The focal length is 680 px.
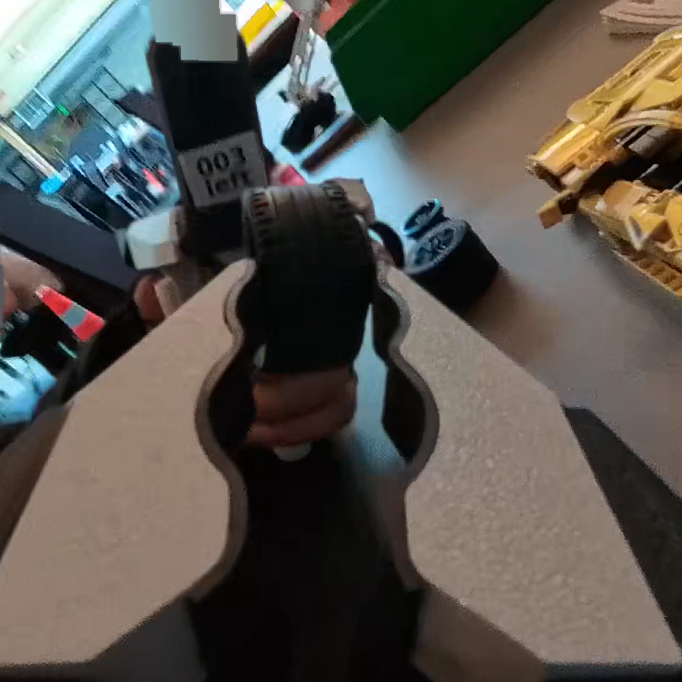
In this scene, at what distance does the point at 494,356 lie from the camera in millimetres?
106

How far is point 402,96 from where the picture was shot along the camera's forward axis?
648 mm

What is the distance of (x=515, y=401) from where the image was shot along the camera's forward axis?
0.316ft

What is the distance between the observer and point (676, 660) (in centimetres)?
6.4

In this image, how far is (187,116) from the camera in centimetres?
31.2

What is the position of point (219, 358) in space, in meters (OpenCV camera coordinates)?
(-0.019, 0.002, 0.104)

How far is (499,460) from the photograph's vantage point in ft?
0.283

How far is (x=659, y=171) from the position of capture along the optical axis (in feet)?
0.818

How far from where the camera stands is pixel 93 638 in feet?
0.212

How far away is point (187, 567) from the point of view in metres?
0.071
